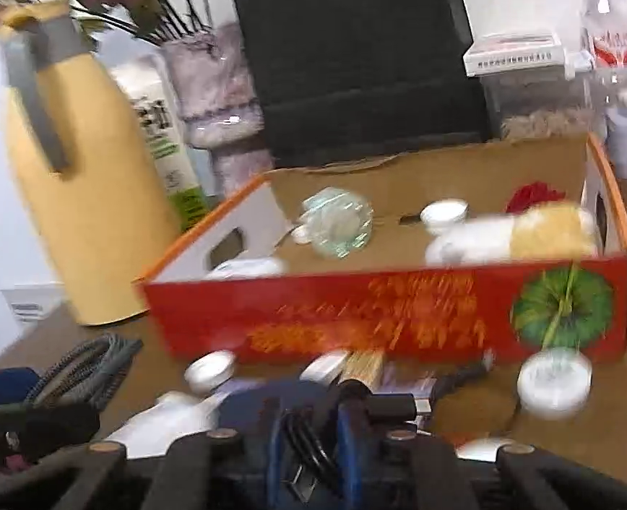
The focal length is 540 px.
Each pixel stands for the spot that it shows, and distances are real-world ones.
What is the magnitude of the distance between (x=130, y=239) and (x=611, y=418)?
40.8 cm

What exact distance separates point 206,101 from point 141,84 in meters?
0.091

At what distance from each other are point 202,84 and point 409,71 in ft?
0.819

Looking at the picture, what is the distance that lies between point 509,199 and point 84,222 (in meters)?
0.381

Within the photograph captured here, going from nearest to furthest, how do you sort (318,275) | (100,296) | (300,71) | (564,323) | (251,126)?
(564,323) → (318,275) → (100,296) → (300,71) → (251,126)

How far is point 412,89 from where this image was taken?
542 mm

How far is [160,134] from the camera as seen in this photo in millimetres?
647

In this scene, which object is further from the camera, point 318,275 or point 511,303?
point 318,275

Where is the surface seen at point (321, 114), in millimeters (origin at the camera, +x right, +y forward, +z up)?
(9, 601, 160)

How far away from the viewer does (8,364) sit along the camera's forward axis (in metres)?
0.480

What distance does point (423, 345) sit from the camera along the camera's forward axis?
31.1cm

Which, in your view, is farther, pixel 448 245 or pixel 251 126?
pixel 251 126

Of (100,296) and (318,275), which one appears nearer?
(318,275)

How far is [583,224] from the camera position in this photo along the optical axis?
0.311 meters

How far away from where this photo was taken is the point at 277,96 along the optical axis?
2.012 ft

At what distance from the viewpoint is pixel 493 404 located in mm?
268

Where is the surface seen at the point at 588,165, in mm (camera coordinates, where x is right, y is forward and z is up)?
(235, 416, 79)

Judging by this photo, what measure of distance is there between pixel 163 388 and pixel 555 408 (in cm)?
26.3

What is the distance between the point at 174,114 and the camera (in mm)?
646

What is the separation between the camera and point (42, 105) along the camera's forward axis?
1.250 ft

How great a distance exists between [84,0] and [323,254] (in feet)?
1.480

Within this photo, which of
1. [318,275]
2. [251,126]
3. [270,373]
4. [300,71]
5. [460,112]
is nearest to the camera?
[318,275]

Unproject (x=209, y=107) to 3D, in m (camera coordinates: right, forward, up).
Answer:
(-0.126, 0.634, 0.180)
